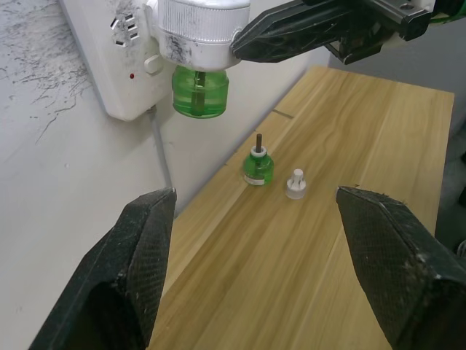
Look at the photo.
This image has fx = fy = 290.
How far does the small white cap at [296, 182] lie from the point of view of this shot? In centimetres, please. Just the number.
38.5
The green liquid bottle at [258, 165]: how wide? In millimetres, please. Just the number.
37
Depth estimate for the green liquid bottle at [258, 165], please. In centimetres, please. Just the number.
38.8
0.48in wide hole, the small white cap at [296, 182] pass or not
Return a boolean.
False
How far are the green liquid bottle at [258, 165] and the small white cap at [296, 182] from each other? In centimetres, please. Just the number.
5.7
